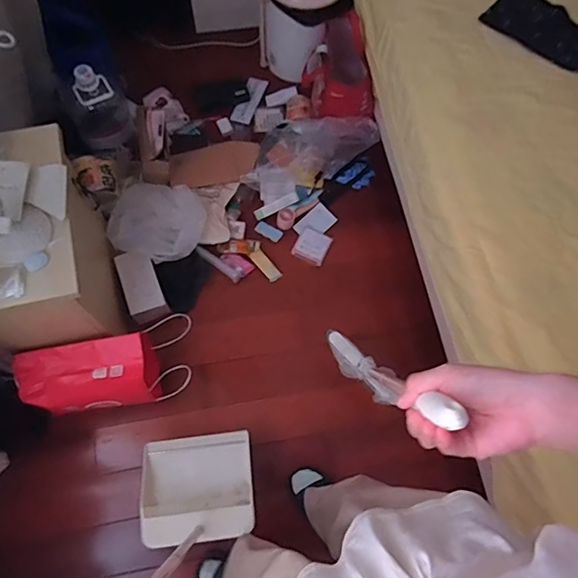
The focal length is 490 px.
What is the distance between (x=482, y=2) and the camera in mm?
1431

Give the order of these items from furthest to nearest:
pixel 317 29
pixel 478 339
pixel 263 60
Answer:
pixel 263 60 > pixel 317 29 > pixel 478 339

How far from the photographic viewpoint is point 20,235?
0.97 metres

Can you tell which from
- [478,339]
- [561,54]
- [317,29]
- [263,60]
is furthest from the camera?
[263,60]

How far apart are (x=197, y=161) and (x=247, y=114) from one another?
0.31 m

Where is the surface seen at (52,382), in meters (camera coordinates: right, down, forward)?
(-0.549, 0.219, 1.149)

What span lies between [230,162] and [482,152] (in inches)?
28.96

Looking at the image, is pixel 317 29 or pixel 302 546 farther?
pixel 317 29

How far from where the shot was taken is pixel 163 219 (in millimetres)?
1425

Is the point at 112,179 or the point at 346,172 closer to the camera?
the point at 112,179

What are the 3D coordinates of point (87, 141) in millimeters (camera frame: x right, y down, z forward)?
(-634, -462, 1575)

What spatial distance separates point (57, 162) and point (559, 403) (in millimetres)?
1092

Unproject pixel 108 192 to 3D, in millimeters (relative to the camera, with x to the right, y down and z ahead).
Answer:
(-521, -278, 1441)

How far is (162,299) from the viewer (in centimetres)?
138.7

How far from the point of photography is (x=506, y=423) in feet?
1.16

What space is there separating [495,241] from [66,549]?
4.539 ft

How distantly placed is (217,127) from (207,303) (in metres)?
0.64

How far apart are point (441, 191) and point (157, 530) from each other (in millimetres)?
985

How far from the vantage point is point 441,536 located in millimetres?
462

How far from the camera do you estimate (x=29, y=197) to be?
1006 mm

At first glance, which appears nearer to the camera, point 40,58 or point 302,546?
point 302,546

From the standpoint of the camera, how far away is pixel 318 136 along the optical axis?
5.284 feet

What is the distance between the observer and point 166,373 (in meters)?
1.28
